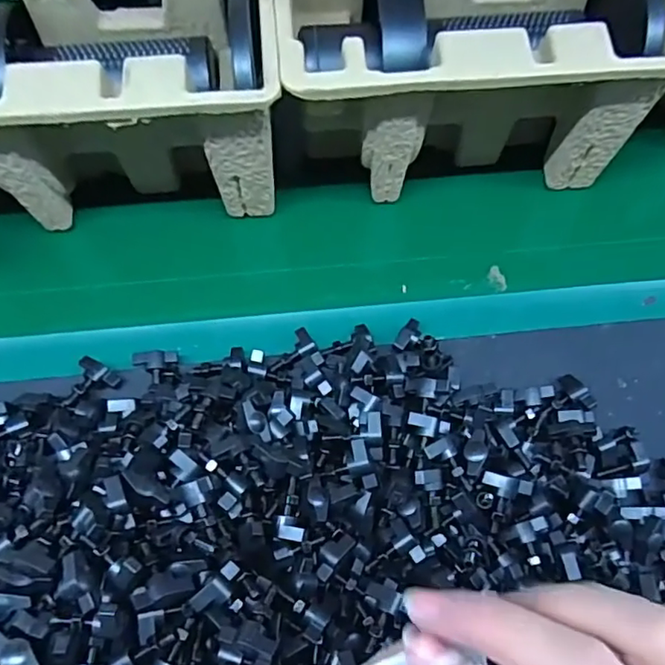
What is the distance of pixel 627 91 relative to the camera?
13.73 inches

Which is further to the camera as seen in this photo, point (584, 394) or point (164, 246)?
point (164, 246)

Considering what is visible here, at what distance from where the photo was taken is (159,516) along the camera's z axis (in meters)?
0.27

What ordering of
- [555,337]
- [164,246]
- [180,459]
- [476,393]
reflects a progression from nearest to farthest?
1. [180,459]
2. [476,393]
3. [555,337]
4. [164,246]

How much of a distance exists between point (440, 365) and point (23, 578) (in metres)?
0.24

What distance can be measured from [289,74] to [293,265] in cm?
15.5

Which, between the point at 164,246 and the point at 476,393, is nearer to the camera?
the point at 476,393

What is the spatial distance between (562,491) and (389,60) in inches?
10.15

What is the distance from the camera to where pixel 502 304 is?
37.6cm

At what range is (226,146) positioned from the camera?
35.6cm

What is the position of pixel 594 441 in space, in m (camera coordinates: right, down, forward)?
(0.153, 0.065, 0.323)

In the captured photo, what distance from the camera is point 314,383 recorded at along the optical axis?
1.105 feet

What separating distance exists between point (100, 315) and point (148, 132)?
134mm

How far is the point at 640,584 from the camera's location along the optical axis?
27.2 cm

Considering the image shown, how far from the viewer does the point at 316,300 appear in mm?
462

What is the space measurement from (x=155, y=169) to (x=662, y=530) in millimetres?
384

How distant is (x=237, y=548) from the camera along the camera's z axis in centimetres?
26.1

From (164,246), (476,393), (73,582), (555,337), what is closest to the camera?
(73,582)

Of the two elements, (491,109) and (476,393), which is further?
(491,109)

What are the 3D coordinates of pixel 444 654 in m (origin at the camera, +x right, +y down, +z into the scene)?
(0.032, 0.092, 0.149)

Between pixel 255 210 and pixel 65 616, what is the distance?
280 millimetres

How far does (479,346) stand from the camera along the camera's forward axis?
36.0 cm

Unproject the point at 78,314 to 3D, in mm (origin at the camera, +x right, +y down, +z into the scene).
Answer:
(-185, -9, 429)
